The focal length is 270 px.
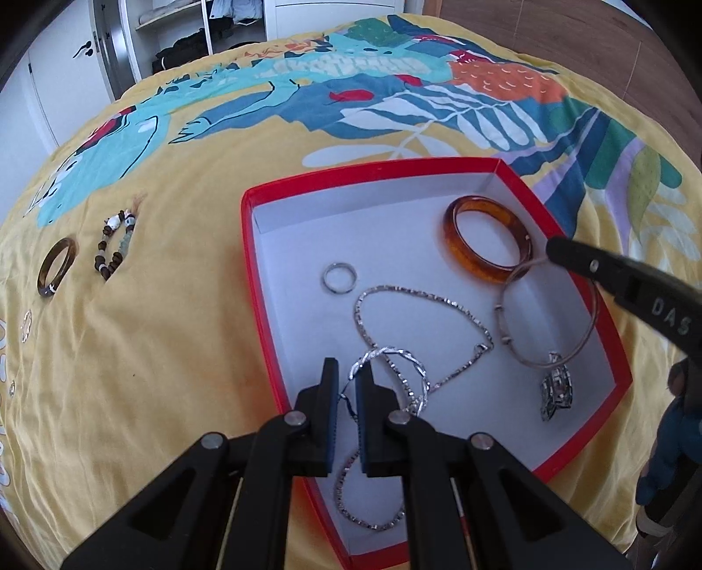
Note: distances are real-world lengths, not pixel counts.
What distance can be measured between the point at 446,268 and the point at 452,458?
0.418 ft

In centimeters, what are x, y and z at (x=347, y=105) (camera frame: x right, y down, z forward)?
(0.0, -23.7, 27.5)

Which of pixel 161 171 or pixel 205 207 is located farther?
pixel 161 171

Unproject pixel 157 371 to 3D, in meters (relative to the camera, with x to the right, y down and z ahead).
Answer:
(-0.114, 0.045, 0.128)

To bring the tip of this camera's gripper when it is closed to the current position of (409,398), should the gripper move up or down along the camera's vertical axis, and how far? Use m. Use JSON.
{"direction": "down", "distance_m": 0.019}

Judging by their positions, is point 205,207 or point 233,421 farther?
point 205,207

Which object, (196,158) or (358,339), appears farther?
(196,158)

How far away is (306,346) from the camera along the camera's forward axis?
0.468ft

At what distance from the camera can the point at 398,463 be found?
64mm

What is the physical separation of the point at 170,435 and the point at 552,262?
0.797 ft

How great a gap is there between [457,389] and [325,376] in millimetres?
78

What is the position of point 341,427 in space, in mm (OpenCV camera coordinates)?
(-3, 66, 124)

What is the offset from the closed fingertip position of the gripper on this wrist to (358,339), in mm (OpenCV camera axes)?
(6, -11, 15)

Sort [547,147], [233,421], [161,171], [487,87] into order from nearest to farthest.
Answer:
1. [233,421]
2. [161,171]
3. [547,147]
4. [487,87]

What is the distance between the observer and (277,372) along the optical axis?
10.9cm

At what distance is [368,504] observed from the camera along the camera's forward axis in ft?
0.343

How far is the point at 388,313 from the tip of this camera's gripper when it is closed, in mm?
41

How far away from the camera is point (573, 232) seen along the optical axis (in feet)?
0.620

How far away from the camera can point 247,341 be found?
0.139m

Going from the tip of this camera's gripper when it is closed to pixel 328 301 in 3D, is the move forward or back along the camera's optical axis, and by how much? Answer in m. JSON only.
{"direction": "forward", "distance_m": 0.024}

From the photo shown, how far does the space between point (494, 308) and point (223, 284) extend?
0.562 feet

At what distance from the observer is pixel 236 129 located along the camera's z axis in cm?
24.8

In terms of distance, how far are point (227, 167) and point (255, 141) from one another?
0.045 m

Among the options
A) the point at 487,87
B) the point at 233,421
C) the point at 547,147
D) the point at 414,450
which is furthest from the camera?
the point at 487,87

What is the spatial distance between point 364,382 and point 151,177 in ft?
0.974

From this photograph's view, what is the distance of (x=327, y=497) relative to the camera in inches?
4.17

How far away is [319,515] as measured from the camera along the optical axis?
0.075 m
